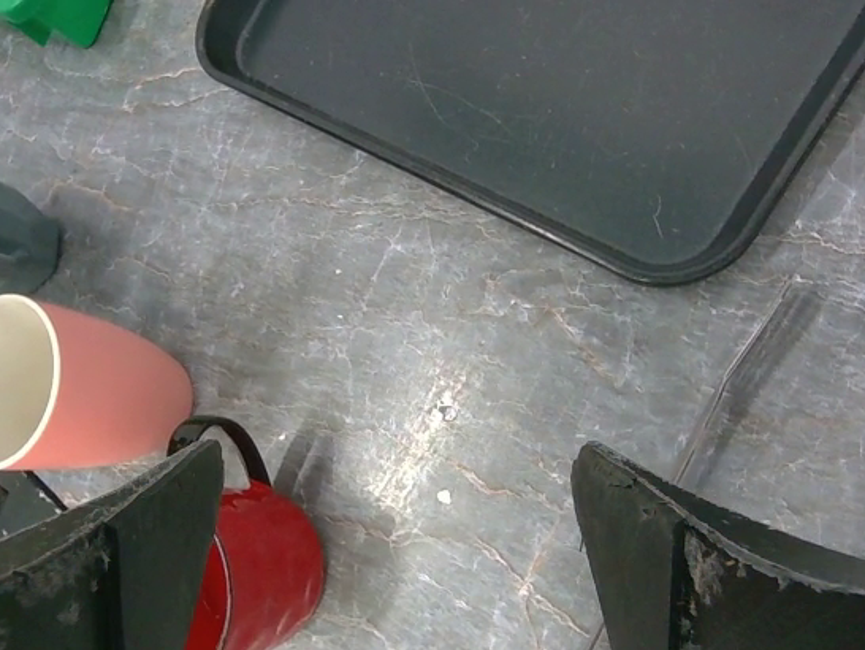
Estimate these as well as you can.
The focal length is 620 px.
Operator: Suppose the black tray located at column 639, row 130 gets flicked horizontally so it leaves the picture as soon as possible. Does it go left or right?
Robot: right
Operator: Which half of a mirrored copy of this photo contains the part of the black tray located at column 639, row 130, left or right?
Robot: left
